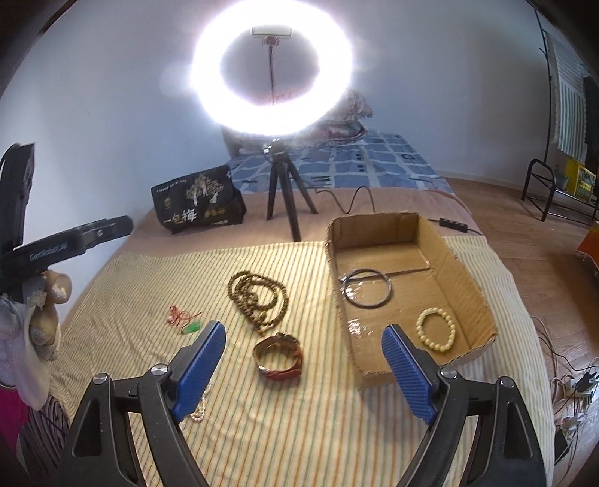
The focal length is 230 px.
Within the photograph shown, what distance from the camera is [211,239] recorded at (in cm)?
50.0

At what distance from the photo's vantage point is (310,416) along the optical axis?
0.205m

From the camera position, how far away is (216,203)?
0.504 metres

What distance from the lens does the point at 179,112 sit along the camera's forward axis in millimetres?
727

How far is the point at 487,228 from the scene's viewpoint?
92.5 centimetres

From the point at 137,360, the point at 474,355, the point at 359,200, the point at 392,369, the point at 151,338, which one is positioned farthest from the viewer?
the point at 359,200

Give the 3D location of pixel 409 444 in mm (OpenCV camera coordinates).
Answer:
(111, 189, 159)

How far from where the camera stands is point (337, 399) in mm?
217

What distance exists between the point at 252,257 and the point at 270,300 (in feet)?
0.373

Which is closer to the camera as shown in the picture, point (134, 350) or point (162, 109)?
point (134, 350)

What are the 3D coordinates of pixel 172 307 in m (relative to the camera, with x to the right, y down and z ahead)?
(-0.221, 0.081, 0.346)

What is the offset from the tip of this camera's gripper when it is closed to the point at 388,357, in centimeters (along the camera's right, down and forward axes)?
(4.2, 1.2, -2.7)

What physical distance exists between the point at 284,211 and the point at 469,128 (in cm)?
165.2

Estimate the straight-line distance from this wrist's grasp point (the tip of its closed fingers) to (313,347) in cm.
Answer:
16.0

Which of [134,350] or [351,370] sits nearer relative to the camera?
[351,370]

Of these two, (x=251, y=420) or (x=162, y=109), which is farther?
(x=162, y=109)

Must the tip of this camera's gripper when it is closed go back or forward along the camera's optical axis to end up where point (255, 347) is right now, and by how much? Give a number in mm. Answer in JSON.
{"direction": "forward", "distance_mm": 134}

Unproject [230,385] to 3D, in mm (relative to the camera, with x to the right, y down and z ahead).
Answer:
(-86, 152, 242)

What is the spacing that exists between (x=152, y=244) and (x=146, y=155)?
0.369 meters

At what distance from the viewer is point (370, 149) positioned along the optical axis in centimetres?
100.9

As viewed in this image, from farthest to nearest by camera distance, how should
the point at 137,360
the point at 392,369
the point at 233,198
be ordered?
the point at 233,198
the point at 137,360
the point at 392,369

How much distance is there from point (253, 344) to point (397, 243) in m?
0.294

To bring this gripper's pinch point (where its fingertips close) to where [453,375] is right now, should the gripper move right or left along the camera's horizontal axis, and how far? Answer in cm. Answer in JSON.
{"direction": "right", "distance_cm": 5.6}

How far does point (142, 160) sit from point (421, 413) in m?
0.899

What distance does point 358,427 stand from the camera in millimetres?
187

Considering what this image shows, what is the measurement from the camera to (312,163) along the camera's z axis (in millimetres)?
890

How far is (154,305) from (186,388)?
0.370 m
